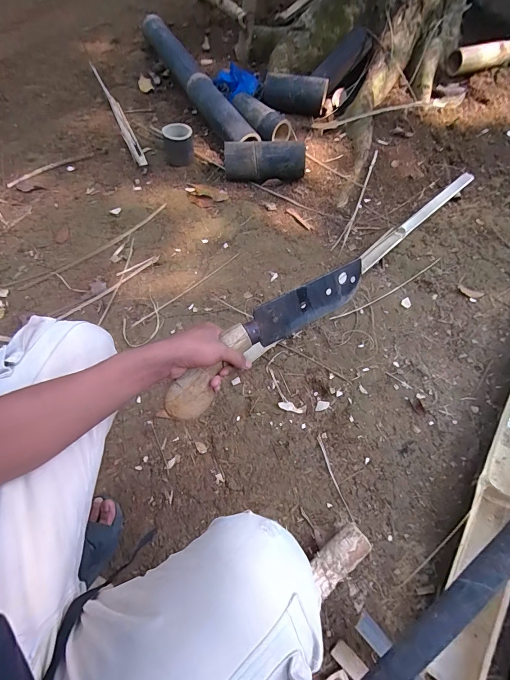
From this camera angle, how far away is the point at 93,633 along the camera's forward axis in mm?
334

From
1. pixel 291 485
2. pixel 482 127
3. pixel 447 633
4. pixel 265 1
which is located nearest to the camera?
pixel 447 633

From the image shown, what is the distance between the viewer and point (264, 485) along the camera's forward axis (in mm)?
693

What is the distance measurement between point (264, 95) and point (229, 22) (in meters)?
0.602

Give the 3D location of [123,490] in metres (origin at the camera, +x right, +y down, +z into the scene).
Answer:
(-0.273, 0.312, 0.694)

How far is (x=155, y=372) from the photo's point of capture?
0.418 meters

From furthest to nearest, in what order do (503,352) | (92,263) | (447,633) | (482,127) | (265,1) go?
(265,1) → (482,127) → (92,263) → (503,352) → (447,633)

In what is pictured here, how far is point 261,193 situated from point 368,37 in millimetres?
693

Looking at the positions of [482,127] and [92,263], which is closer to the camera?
[92,263]

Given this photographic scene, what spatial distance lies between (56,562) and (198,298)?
0.609 meters

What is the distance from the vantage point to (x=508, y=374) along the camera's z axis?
74.7cm

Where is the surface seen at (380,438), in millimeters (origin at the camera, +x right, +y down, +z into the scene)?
(267, 210, 714)

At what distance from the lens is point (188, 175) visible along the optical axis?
108.1 centimetres

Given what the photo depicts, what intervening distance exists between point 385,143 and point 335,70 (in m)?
0.376

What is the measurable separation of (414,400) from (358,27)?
1.289 meters

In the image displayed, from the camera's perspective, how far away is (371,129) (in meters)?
1.084

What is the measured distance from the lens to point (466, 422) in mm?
720

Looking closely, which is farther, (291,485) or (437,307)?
(437,307)

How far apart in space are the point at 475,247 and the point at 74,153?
4.245ft

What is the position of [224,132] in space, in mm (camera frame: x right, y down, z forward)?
(-97, -660, 1065)

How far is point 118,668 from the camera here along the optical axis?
0.937 feet

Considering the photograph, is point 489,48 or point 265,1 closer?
point 489,48

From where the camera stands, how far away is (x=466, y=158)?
1027mm
